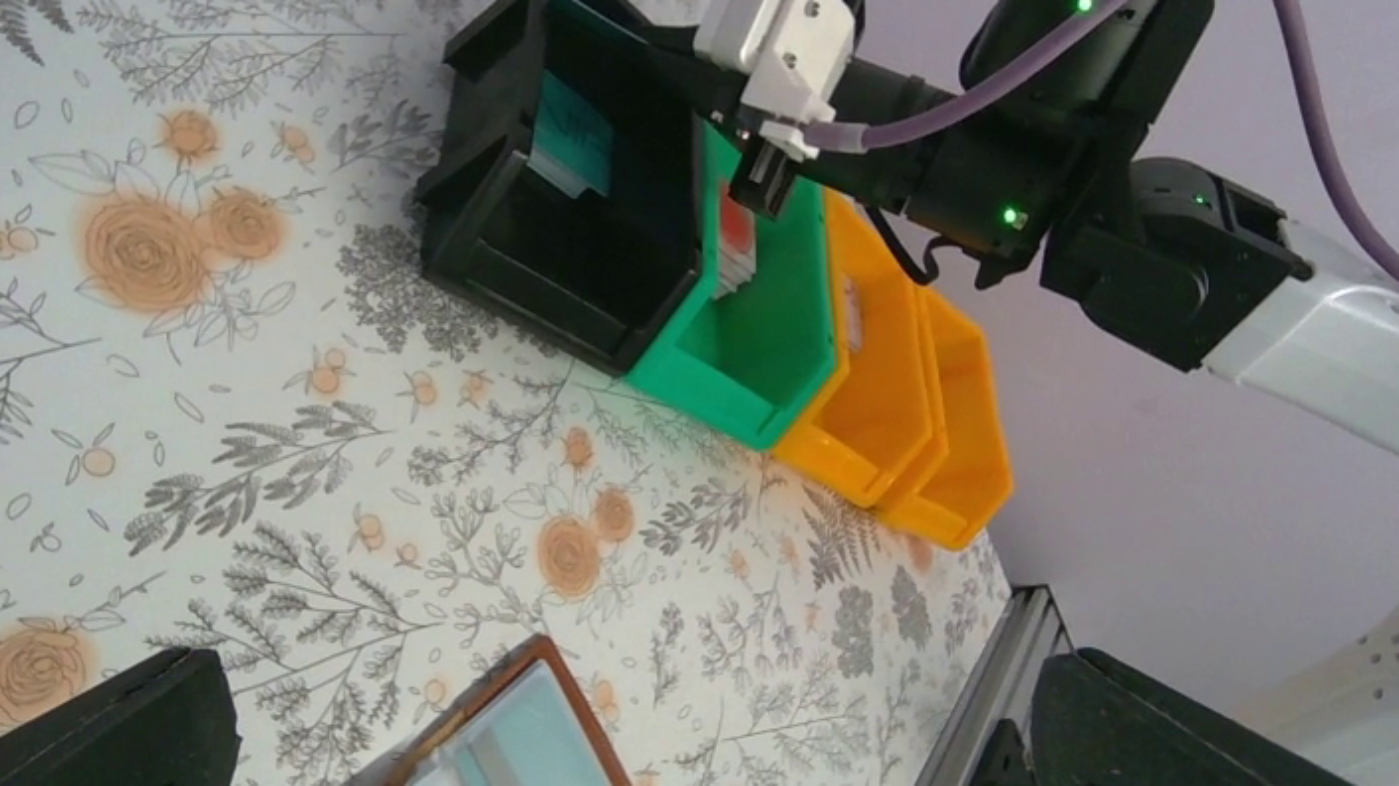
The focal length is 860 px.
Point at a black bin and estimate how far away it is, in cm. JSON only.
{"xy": [582, 264], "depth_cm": 44.8}
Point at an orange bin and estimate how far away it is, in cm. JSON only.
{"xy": [891, 439], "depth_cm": 59.0}
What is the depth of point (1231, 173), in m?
0.69
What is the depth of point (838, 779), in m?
0.52
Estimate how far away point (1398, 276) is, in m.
0.34
